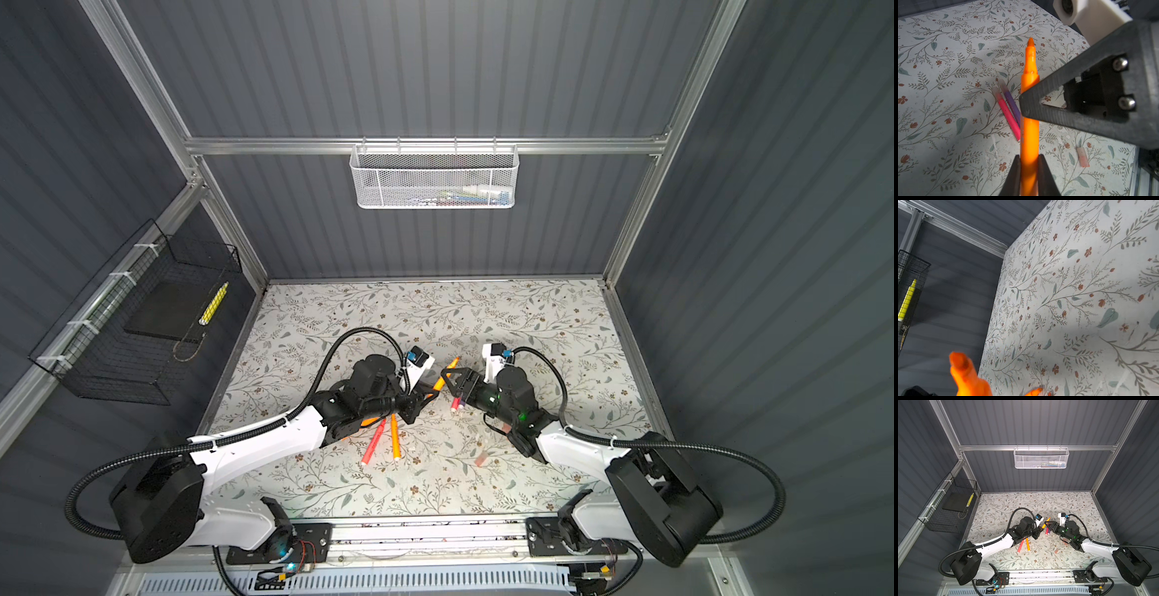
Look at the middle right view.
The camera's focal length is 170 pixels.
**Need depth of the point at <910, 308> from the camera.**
Estimated at 48.8 centimeters.

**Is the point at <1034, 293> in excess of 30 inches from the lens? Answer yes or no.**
No.

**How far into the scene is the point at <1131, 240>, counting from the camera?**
23.4 centimeters or so.

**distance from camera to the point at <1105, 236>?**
27.7 centimeters.

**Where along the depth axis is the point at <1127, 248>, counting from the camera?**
Maybe 23.5 centimeters.

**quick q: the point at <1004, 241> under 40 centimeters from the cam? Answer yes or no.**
No.

